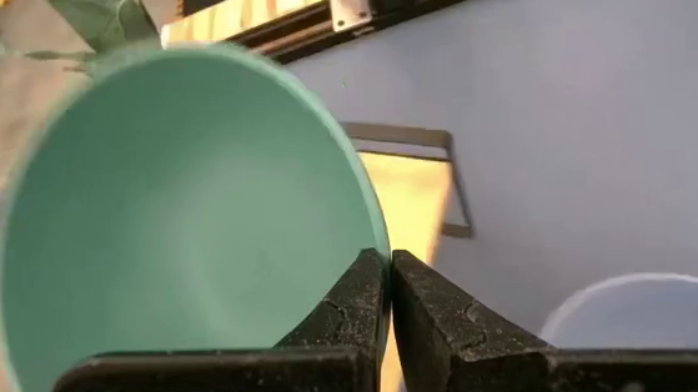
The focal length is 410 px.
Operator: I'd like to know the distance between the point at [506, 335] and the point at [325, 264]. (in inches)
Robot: Approximately 3.4 inches
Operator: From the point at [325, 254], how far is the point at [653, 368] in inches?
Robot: Approximately 4.4 inches
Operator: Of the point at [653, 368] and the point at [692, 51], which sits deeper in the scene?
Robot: The point at [692, 51]
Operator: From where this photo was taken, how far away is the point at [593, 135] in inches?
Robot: Approximately 16.0 inches
